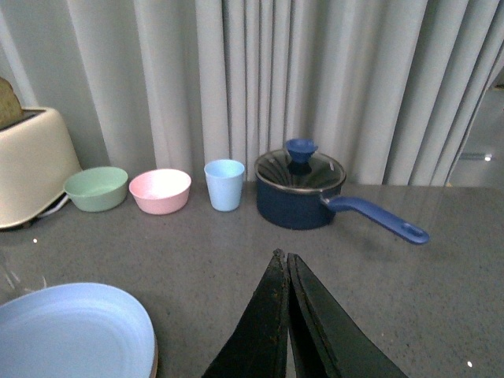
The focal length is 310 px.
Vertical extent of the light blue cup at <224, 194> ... 7.8 cm.
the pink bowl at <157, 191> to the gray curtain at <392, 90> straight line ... 51.3 cm.
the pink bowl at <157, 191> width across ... 11.3 cm.
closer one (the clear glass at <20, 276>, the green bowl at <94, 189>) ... The clear glass.
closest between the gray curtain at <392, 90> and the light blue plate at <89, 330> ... The light blue plate.
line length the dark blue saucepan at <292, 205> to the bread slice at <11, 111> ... 56.5 cm.
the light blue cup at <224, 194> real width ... 6.5 cm.
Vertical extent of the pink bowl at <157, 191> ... 4.2 cm.
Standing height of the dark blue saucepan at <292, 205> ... 12.8 cm.
